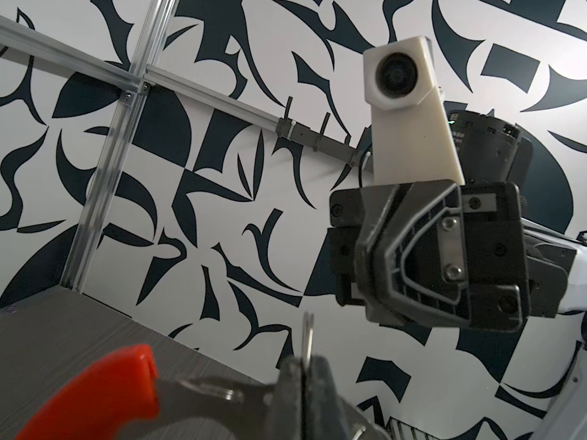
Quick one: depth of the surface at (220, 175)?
72cm
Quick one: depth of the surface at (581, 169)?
63cm
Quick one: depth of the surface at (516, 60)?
62cm
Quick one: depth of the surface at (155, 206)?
75cm
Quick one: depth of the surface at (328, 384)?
8cm
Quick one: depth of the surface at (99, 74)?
58cm
